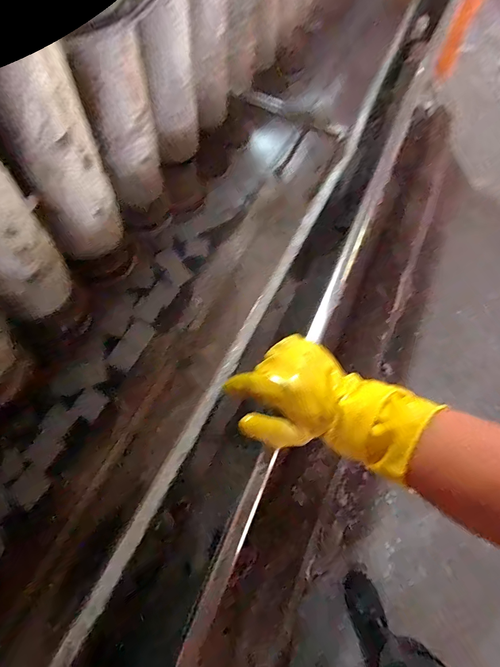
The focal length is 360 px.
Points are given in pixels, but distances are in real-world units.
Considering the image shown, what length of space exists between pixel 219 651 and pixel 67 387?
0.71 metres

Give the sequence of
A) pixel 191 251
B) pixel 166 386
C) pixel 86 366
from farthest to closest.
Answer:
pixel 191 251
pixel 166 386
pixel 86 366

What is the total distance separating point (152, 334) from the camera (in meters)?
0.66

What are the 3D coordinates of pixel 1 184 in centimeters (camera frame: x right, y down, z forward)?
(-25.4, -15.2, 36.7)

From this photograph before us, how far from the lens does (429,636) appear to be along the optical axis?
916mm

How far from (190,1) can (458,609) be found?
140.6 centimetres

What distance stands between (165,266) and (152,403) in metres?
0.26

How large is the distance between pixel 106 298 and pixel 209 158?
38.5cm

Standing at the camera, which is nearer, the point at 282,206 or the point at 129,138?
the point at 129,138

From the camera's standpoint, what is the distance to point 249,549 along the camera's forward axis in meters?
0.95

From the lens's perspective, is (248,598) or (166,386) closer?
(166,386)

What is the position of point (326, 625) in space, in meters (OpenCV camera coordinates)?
(0.196, 0.748, 0.919)

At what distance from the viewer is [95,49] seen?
411 mm

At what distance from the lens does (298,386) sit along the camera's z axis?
0.36 metres

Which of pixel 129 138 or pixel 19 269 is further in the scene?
pixel 129 138

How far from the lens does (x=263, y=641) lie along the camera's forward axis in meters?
0.86

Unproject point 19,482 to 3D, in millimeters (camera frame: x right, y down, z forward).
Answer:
(-325, 209, 506)

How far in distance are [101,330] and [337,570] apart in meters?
0.91

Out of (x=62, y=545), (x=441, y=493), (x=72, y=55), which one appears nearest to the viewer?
(x=441, y=493)

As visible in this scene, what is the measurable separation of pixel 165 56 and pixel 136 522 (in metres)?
0.63

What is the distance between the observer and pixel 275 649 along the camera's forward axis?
861 millimetres

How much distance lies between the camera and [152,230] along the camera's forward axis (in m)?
0.68

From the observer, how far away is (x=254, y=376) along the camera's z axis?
14.86 inches
